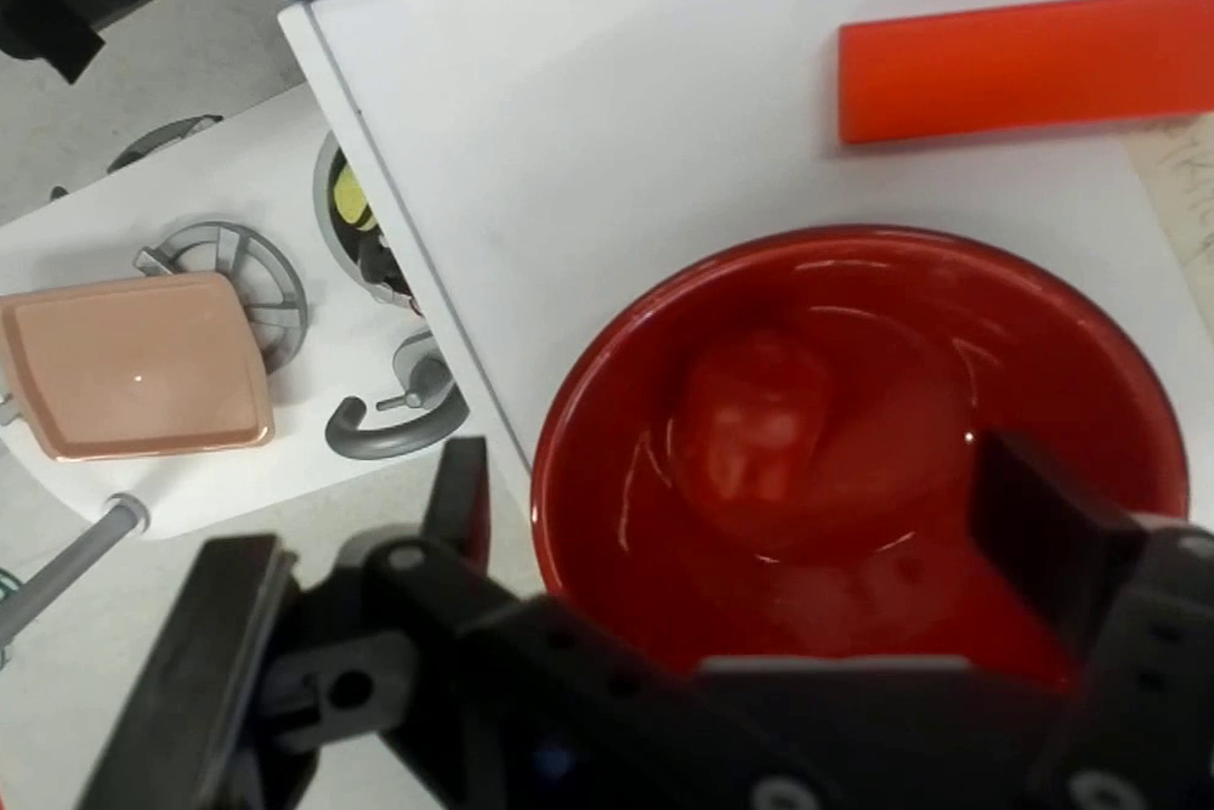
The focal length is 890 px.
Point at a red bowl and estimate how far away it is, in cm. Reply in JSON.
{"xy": [867, 572], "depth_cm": 27.7}
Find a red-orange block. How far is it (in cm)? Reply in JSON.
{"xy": [1050, 62], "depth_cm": 21.6}
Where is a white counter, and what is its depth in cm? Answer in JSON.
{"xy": [526, 119], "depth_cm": 25.2}
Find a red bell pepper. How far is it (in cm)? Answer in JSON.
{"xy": [758, 417], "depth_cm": 24.0}
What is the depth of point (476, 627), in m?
0.094
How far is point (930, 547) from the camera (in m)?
0.270
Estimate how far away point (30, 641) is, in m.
1.515
